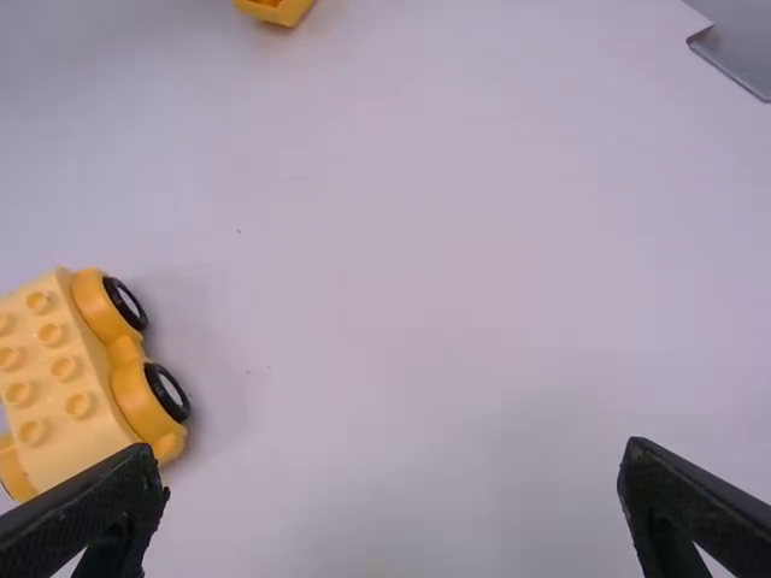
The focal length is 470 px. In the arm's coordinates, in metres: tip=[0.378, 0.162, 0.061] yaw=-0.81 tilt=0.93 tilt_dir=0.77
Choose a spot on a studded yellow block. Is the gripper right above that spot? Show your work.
Studded yellow block: pixel (68, 348)
Where the gripper would land: (394, 502)
Offset right in the picture ≈ -0.120 m
Offset up in the picture ≈ 0.049 m
Picture right, in the arm's axes = (cos(yaw), sin(yaw)) = (cos(-0.81), sin(-0.81)) = (0.689, -0.724)
Picture up, in the arm's axes = (-sin(yaw), cos(yaw)) = (0.724, 0.689)
Move = offset right · picture right + offset up · picture up = -0.120 · (0.689, -0.724) + 0.049 · (0.724, 0.689) = (-0.047, 0.121) m
New position = tip + move = (0.378, 0.162) + (-0.047, 0.121) = (0.331, 0.283) m
Length of the move = √((-0.047)² + 0.121²) = 0.130 m
Lined up (within 0.02 m)? 0.130 ≥ 0.02, so no
